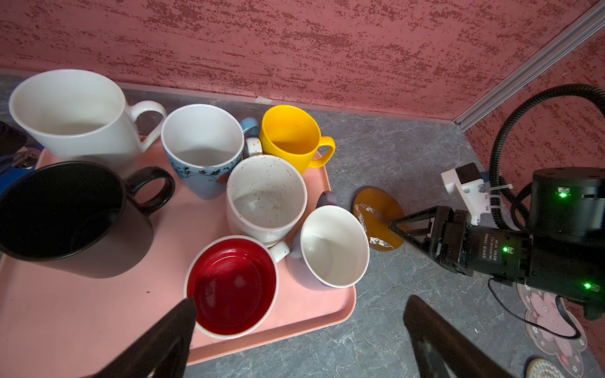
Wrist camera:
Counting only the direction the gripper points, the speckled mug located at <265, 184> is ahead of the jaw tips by 21.2 centimetres.
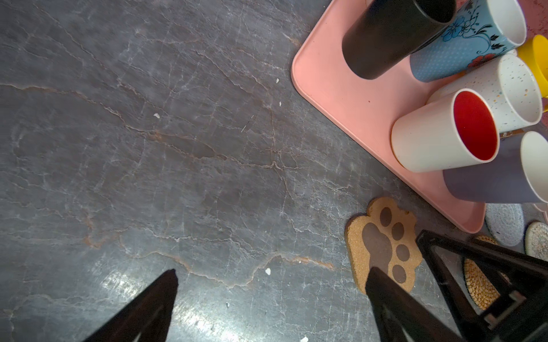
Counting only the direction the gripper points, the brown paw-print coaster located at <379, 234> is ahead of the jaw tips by 12.8 centimetres.
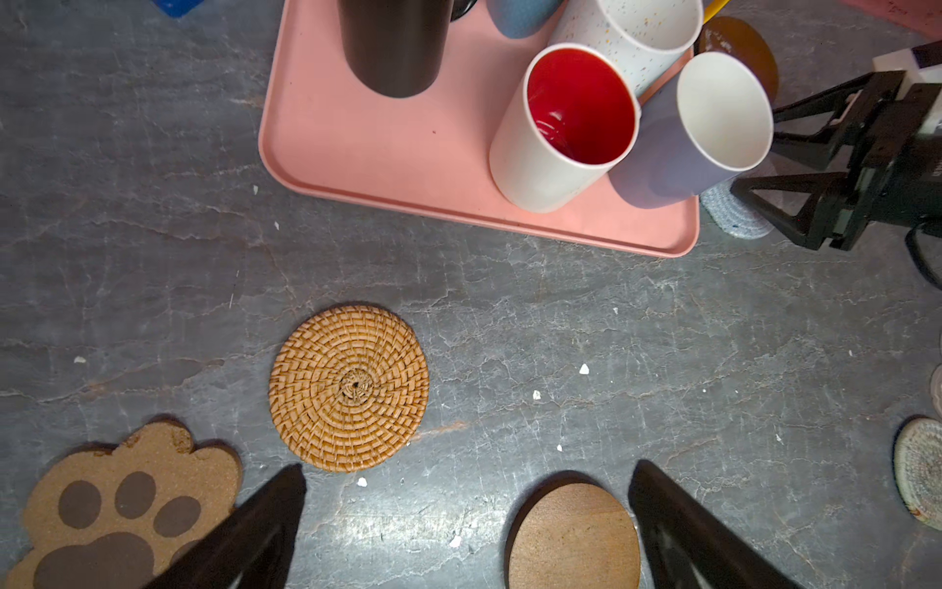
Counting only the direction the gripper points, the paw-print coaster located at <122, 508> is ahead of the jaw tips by 6.4 centimetres.
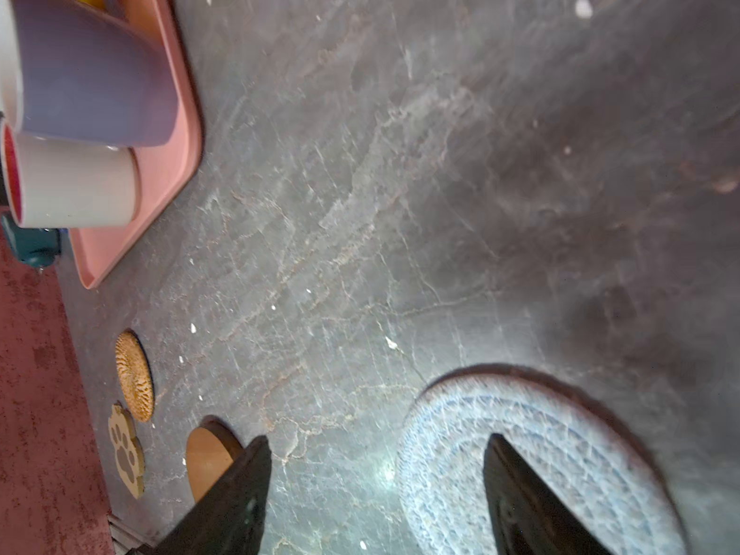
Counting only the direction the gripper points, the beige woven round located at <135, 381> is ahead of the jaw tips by 23.4 centimetres.
